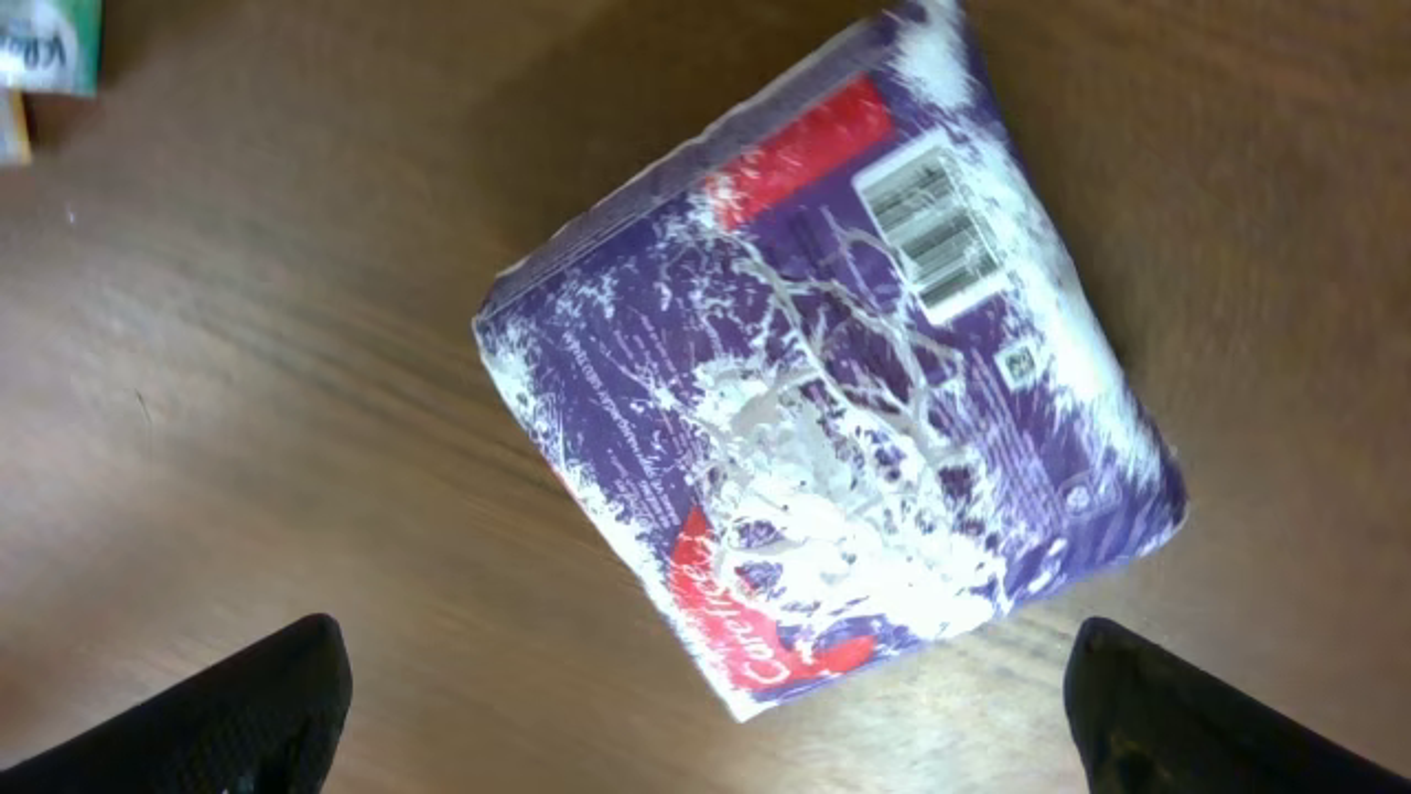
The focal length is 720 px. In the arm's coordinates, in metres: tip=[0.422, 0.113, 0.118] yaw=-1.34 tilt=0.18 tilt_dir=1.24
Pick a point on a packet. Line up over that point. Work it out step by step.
Packet: pixel (60, 65)
Going straight down, the gripper lands at: (743, 471)
Gap right in the picture ≈ -0.209 m
Gap up in the picture ≈ 0.086 m
Picture right, in the arm's axes = (cos(yaw), sin(yaw)) = (cos(-1.34), sin(-1.34)) = (0.229, -0.973)
Picture up, in the arm's axes = (-sin(yaw), cos(yaw)) = (0.973, 0.229)
Move = gap right * picture right + gap up * picture up = -0.209 * (0.229, -0.973) + 0.086 * (0.973, 0.229) = (0.036, 0.223) m
Goal = tip + move = (0.422, 0.113) + (0.036, 0.223) = (0.458, 0.336) m
Distance to move = sqrt(0.036^2 + 0.223^2) = 0.226 m
Lined up before moving (within 0.02 m)? 0.226 >= 0.02, so no
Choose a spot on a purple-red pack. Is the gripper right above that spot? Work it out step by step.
Purple-red pack: pixel (801, 362)
Going straight down, the gripper lands at: (743, 471)
Gap right in the picture ≈ 0.011 m
Gap up in the picture ≈ 0.023 m
Picture right, in the arm's axes = (cos(yaw), sin(yaw)) = (cos(-1.34), sin(-1.34)) = (0.229, -0.973)
Picture up, in the arm's axes = (-sin(yaw), cos(yaw)) = (0.973, 0.229)
Move = gap right * picture right + gap up * picture up = 0.011 * (0.229, -0.973) + 0.023 * (0.973, 0.229) = (0.025, -0.005) m
Goal = tip + move = (0.422, 0.113) + (0.025, -0.005) = (0.447, 0.108) m
Distance to move = sqrt(0.025^2 + (-0.005)^2) = 0.025 m
Lined up (within 0.02 m)? 0.025 >= 0.02, so no
